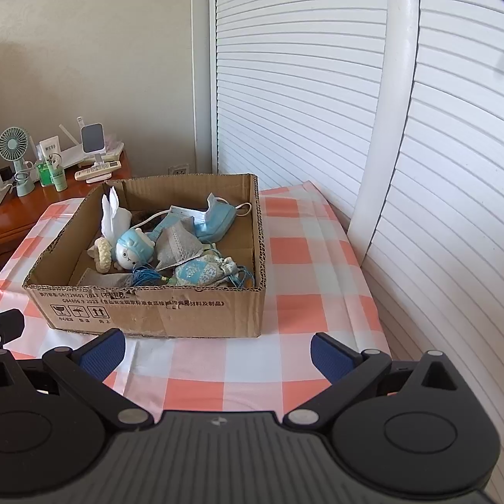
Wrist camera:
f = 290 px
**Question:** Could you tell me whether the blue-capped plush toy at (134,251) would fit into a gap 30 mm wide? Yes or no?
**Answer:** No

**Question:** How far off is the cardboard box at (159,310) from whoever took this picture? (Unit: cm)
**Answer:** I'd estimate 26.9 cm.

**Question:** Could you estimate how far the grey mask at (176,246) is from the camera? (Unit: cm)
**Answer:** That's 34.6 cm.

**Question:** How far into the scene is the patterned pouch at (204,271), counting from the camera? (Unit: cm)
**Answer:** Approximately 31.8 cm.

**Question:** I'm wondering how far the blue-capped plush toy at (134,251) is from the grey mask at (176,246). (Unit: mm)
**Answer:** I get 52 mm.

